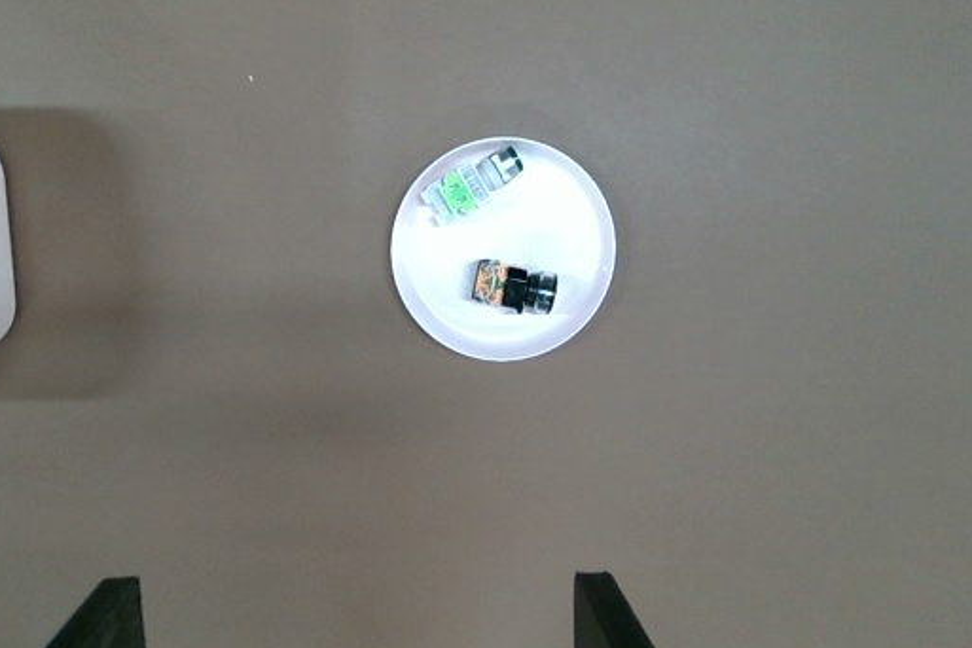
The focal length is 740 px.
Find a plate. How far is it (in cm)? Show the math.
Location: (546, 222)
Edges: (391, 249), (614, 249)
Span in pixels = 614 − 391 = 223 px
Actual span ≈ 18.5 cm
Depth = focal length × actual span ÷ span in pixels = 740 × 18.5 ÷ 223 = 61.4 cm
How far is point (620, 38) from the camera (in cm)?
58.9
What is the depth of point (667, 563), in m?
0.656
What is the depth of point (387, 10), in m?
0.598
